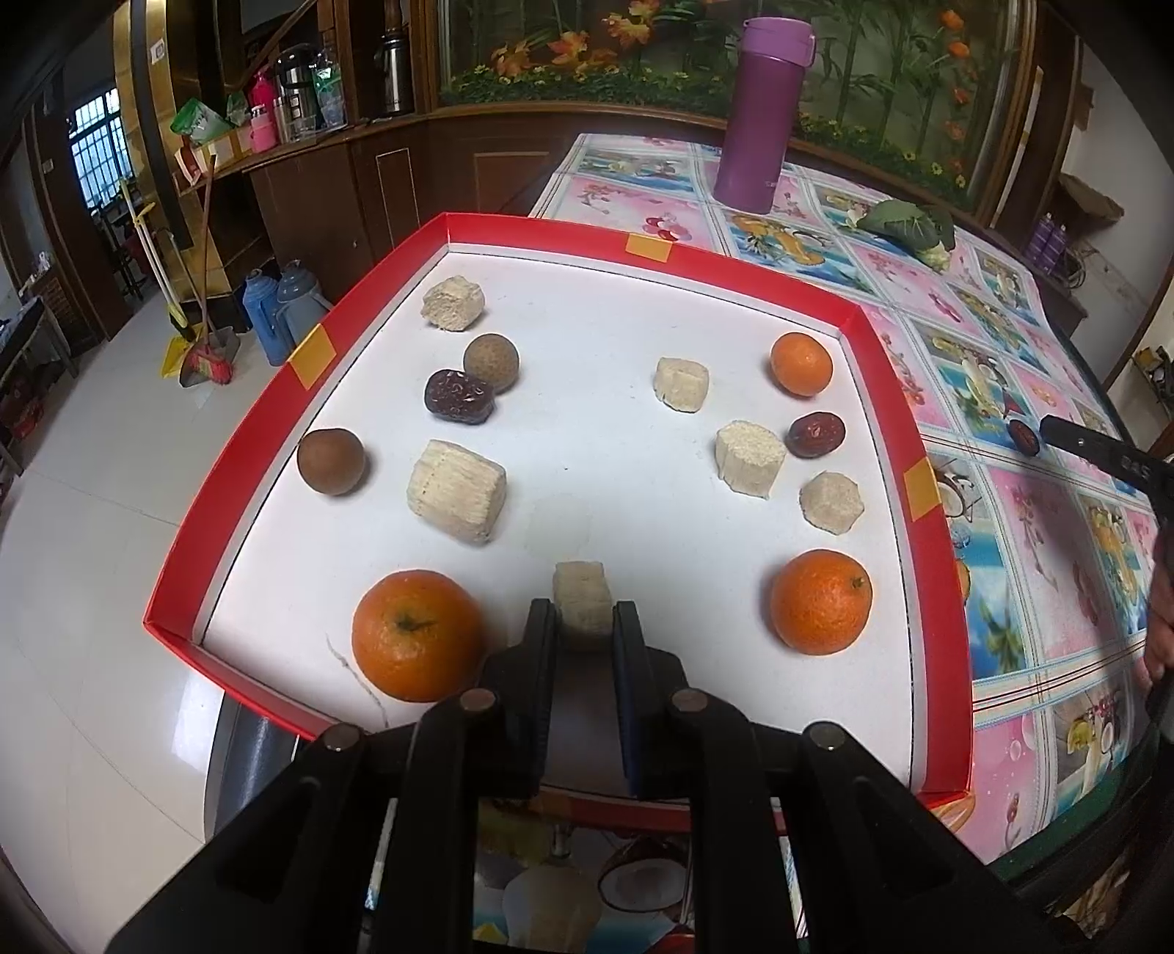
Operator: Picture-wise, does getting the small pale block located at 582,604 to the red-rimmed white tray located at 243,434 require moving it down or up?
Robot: up
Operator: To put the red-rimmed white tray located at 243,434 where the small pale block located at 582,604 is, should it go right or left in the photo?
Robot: right
